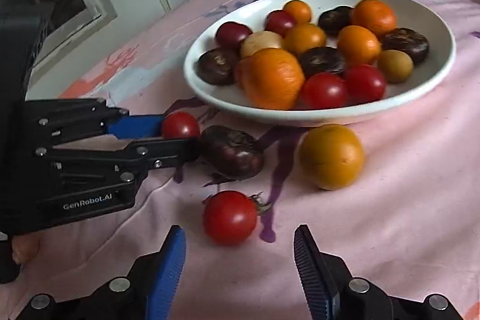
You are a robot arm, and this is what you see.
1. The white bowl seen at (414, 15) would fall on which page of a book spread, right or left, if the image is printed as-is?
Right
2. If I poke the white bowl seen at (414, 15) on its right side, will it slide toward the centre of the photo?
Yes
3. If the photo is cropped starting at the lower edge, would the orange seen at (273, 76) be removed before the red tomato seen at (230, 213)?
No
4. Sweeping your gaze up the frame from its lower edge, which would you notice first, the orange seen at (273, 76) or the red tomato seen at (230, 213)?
The red tomato
